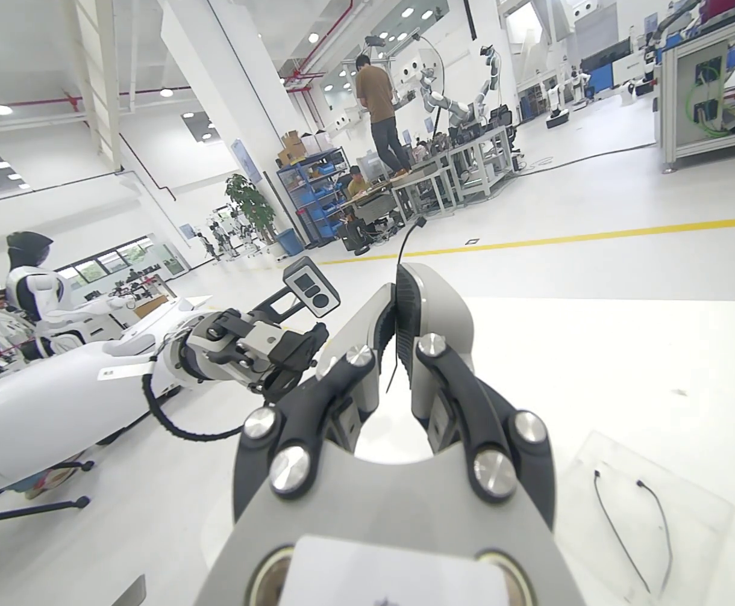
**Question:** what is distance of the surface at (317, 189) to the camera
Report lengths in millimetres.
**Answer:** About 4853 millimetres

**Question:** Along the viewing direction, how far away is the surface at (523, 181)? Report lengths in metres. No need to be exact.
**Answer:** About 3.49 metres

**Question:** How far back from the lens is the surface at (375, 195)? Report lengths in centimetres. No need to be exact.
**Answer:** About 402 centimetres

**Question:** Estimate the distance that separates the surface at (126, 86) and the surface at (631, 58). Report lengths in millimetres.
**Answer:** About 9671 millimetres

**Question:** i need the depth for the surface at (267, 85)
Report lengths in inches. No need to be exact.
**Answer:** About 165 inches

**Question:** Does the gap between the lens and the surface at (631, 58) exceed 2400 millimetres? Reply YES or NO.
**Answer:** YES

